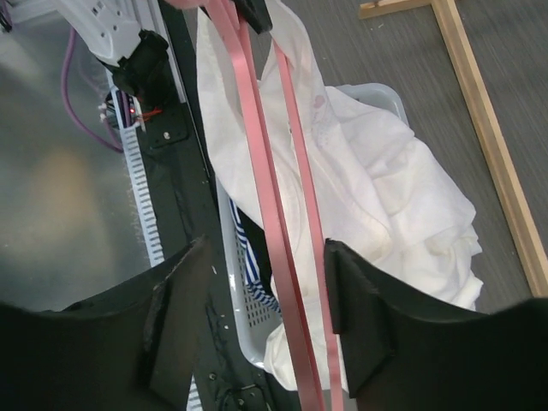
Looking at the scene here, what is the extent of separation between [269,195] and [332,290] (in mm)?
46

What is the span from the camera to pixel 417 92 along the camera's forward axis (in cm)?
56.6

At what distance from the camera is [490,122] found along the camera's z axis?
1.663 ft

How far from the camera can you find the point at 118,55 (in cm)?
43.8

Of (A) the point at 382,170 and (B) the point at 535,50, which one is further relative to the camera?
(B) the point at 535,50

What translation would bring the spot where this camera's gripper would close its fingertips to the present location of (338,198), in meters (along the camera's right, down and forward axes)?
(0.067, -0.025, 0.191)

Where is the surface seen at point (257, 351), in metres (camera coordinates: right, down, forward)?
(-0.022, 0.178, 0.406)

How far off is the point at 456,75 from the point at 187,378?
2.080 feet

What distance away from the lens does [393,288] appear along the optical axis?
0.088 m

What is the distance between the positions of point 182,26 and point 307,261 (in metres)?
0.540

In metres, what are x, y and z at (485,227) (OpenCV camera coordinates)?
(0.326, 0.034, 0.514)

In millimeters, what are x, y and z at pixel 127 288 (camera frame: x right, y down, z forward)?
(-38, 22, 86)

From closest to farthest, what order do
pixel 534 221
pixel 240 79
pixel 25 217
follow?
pixel 240 79 → pixel 534 221 → pixel 25 217

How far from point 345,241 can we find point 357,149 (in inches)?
4.67

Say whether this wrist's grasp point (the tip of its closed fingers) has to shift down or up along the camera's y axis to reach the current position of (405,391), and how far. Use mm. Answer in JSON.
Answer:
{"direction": "down", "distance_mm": 19}

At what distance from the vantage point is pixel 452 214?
1.136ft

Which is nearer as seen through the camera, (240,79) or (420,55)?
(240,79)

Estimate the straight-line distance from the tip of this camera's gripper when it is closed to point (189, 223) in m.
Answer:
0.423

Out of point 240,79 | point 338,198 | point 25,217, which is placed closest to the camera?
point 240,79

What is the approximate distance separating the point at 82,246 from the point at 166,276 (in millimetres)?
546

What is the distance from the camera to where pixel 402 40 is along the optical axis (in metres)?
0.588

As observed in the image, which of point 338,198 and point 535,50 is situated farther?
point 535,50

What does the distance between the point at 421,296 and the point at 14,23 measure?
2.875ft

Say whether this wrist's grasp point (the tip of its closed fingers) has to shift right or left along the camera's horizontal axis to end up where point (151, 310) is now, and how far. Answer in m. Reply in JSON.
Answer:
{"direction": "left", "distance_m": 0.026}

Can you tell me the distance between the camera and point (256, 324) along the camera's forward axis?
1.431 ft

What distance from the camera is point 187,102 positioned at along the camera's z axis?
0.591 metres

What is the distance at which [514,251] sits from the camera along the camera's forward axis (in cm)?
50.4
